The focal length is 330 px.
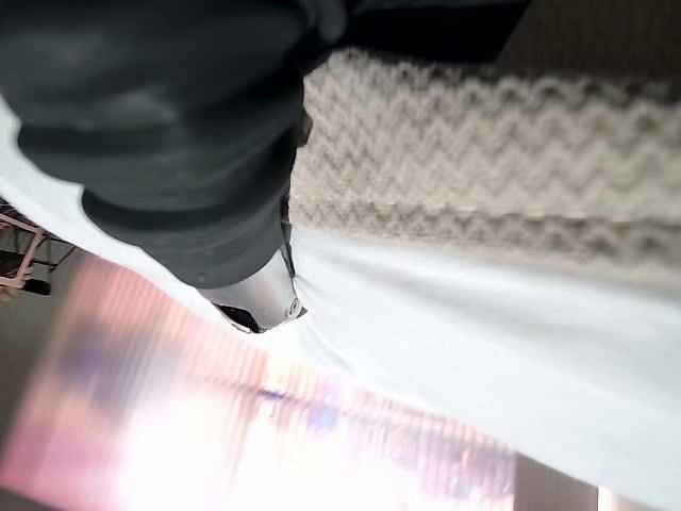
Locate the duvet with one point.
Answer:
[478, 331]

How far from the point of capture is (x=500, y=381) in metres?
0.103

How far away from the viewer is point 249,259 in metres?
0.099

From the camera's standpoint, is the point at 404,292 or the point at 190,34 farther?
the point at 404,292

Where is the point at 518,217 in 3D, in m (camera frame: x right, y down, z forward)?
(0.036, -0.010, 0.062)

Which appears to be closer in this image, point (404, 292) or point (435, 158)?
point (435, 158)

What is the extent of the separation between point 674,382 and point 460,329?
0.145 feet

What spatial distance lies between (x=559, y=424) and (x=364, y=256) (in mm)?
84

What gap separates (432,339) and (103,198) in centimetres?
9.2

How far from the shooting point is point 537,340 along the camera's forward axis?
3.25 inches

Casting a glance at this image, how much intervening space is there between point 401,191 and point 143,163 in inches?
1.96

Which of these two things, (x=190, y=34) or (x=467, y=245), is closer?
(x=190, y=34)

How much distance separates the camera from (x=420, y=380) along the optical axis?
127 mm

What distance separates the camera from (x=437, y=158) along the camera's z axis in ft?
0.209

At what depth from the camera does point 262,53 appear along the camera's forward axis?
0.054 m

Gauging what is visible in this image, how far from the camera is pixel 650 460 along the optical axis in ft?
0.359

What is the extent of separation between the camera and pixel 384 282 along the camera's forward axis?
91 millimetres

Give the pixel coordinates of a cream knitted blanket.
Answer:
(478, 138)

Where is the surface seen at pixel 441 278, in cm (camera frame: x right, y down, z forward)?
(2.8, 0.2, 8.1)
